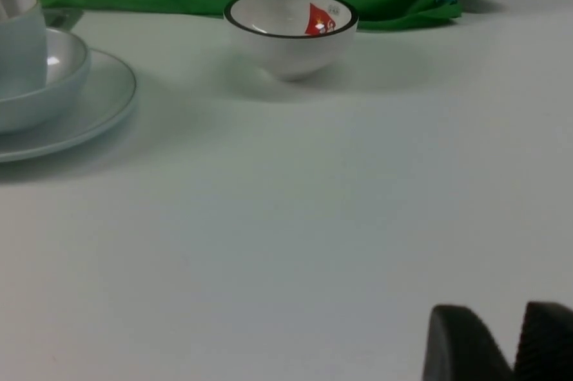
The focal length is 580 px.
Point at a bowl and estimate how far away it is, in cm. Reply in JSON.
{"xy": [291, 25], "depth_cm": 54.5}
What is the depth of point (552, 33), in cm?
62.7
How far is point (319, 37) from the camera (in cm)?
46.1
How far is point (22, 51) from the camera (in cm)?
38.4
